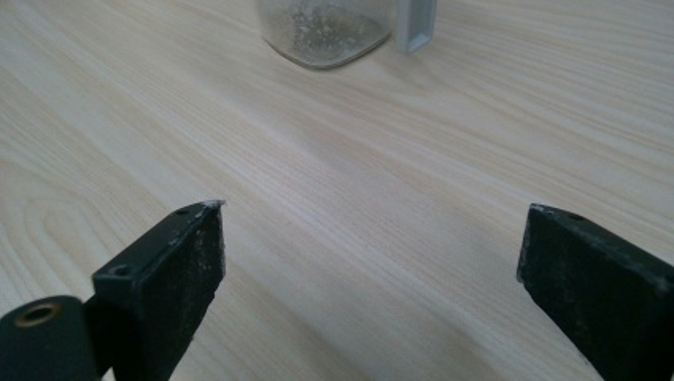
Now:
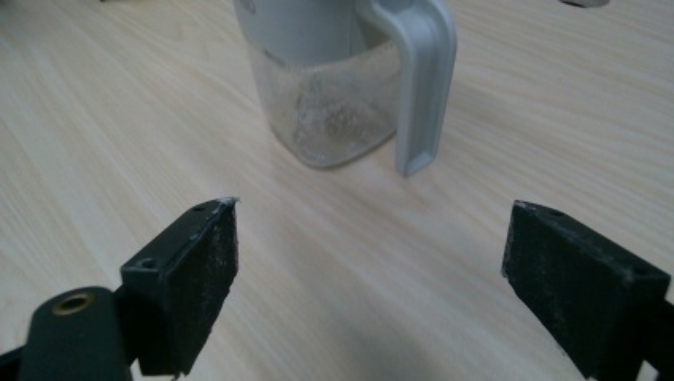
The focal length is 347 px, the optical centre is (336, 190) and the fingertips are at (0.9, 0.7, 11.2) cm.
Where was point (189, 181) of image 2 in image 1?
[195, 91]
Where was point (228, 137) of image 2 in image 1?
[226, 53]
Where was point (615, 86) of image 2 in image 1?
out of view
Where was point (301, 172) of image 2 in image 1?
[303, 75]
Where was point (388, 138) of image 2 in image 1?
[384, 43]
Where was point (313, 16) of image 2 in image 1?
out of view
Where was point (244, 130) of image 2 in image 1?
[241, 48]
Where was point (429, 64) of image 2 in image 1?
out of view
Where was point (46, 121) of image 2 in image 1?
[37, 55]
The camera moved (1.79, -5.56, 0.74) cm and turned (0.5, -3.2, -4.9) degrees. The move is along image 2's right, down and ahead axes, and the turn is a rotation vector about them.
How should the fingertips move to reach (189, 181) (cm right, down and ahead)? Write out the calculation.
Match in image 1: (195, 91)
Lens distortion: small
Without the rotation = (195, 91) rotated by (-0.5, 3.2, 4.9) degrees = (226, 86)
Disparity in y = 86 - 181 = -95 px
Pixels from centre = 86 - 190 = -104 px
Depth = (focal length × move down - pixels from centre × move ahead) / disparity = (347 × (-5.56) - (-104) × 0.74) / (-95) = (-1929.32 - (-76.96)) / (-95) = -1852.36 / (-95) = 19.5 cm
Right of the camera = (x - centre x) × depth / focal length = (189 - 336) × 19.5 / 347 = -8.3 cm
Down from the camera = (y - centre y) × depth / focal length = (181 - 190) × 19.5 / 347 = -0.5 cm
From the fingertips = (right, down, depth) - fingertips = (-8.3, -0.5, 19.5) - (0.9, 0.7, 11.2) = (-9.2, -1.2, 8.3) cm
Would closing now pinch that exact spot? no
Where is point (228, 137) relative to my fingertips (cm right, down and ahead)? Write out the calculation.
Match in image 1: (226, 53)
Lens distortion: small
Without the rotation = (226, 53) rotated by (-0.5, 3.2, 4.9) degrees = (259, 51)
Disparity in y = 51 - 137 = -86 px
Pixels from centre = 51 - 190 = -139 px
Depth = (focal length × move down - pixels from centre × move ahead) / disparity = (347 × (-5.56) - (-139) × 0.74) / (-86) = (-1929.32 - (-102.86)) / (-86) = -1826.46 / (-86) = 21.2 cm
Right of the camera = (x - centre x) × depth / focal length = (228 - 336) × 21.2 / 347 = -6.6 cm
Down from the camera = (y - centre y) × depth / focal length = (137 - 190) × 21.2 / 347 = -3.2 cm
From the fingertips = (right, down, depth) - fingertips = (-6.6, -3.2, 21.2) - (0.9, 0.7, 11.2) = (-7.5, -3.9, 10.0) cm
Would closing now pinch that exact spot? no
